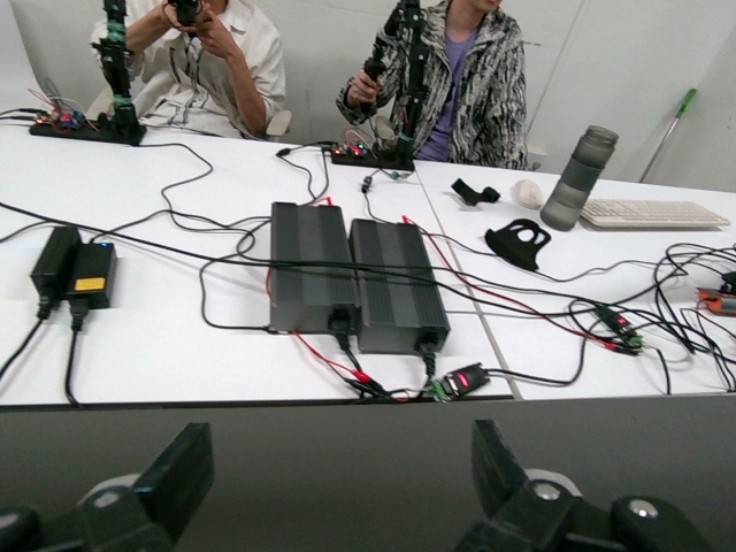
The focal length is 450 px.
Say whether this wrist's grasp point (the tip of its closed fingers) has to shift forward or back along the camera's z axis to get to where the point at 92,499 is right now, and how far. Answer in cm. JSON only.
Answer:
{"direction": "back", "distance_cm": 6.1}

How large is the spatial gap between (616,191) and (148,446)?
3.986 ft

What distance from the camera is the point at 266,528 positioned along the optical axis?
0.420 meters

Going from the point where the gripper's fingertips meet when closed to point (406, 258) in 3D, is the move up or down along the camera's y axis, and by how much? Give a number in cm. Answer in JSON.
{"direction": "up", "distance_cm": 9.8}

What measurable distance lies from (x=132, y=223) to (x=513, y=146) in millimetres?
1143

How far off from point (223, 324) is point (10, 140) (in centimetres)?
63.9

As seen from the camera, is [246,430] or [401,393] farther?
[401,393]

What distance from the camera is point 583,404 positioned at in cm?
60.7

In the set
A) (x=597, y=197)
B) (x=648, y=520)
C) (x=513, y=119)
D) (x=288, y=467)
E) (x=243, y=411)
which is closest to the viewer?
(x=648, y=520)

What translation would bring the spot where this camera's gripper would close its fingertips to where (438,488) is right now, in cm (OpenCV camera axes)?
(8.3, 16.2, 31.6)

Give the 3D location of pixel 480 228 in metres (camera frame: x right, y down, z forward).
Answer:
(0.222, -0.108, 0.915)

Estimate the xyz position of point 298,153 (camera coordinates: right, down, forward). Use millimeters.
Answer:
(-168, -292, 1019)

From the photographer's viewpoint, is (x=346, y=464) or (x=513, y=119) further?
(x=513, y=119)

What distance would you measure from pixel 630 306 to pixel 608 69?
1786mm

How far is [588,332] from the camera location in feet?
2.387

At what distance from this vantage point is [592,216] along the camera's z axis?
39.72 inches

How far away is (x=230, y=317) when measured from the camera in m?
0.617

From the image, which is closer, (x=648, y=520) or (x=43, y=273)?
(x=648, y=520)

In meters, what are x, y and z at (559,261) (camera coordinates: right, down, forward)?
(0.370, -0.038, 0.877)

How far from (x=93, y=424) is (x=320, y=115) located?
1.812m

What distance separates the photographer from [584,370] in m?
0.662

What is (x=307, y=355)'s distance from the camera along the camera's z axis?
0.591 m

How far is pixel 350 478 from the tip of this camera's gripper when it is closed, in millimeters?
340

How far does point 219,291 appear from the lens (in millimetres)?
651

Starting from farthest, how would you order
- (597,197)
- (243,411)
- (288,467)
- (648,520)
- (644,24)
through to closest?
(644,24)
(597,197)
(243,411)
(288,467)
(648,520)

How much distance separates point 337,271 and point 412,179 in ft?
1.531

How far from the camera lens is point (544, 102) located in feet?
7.088
